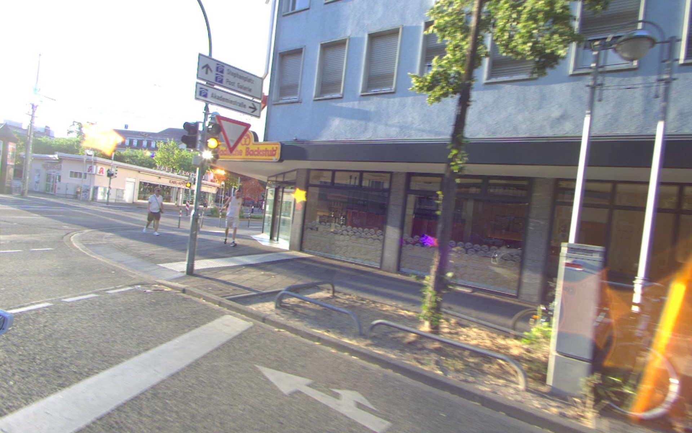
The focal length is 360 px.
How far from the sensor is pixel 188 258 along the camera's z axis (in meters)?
9.10

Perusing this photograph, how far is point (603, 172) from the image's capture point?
6499 millimetres

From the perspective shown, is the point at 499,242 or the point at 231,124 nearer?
the point at 231,124

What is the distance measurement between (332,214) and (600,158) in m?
17.0

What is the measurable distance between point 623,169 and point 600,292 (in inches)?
153

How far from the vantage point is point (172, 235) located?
45.1 ft

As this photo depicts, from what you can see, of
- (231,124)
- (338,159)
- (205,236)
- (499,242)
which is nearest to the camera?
(231,124)

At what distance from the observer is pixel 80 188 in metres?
31.6

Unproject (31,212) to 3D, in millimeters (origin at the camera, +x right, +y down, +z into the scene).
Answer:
(-13979, -570, 15727)

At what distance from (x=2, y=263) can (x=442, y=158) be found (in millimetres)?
8439

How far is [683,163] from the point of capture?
17.7 feet

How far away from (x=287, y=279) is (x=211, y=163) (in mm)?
2815

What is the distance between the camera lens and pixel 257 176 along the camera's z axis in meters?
17.4

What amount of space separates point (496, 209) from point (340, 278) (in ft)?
41.9

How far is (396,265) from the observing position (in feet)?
32.2

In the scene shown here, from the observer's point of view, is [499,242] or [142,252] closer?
[142,252]

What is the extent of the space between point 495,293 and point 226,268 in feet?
20.7

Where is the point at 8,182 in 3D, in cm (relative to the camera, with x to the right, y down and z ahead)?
(-2719, -339, 2849)

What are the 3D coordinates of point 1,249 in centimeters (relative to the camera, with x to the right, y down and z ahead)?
(-739, 48, 760)

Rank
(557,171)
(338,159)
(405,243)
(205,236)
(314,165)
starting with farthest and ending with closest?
(205,236), (314,165), (405,243), (338,159), (557,171)

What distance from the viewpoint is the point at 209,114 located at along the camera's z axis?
7342 mm

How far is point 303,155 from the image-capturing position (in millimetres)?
9541

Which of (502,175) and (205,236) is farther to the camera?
(205,236)
